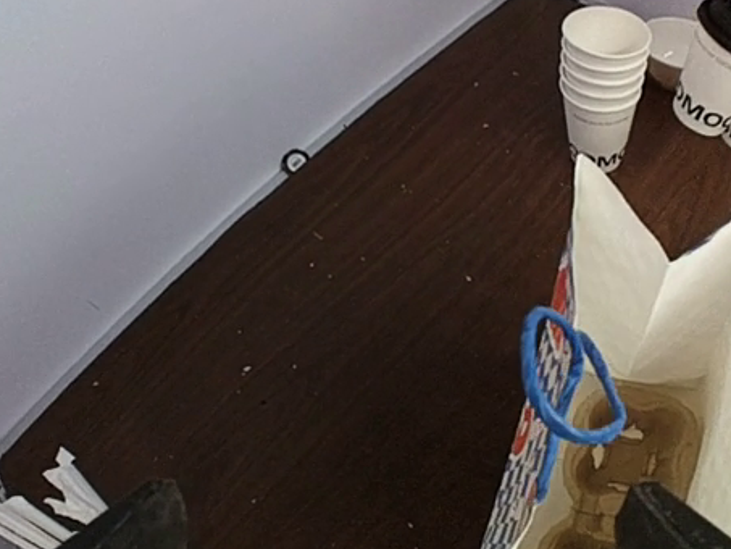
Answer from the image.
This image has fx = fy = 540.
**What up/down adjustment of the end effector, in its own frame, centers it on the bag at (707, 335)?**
down 11.7 centimeters

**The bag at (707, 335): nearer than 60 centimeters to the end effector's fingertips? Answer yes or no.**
yes

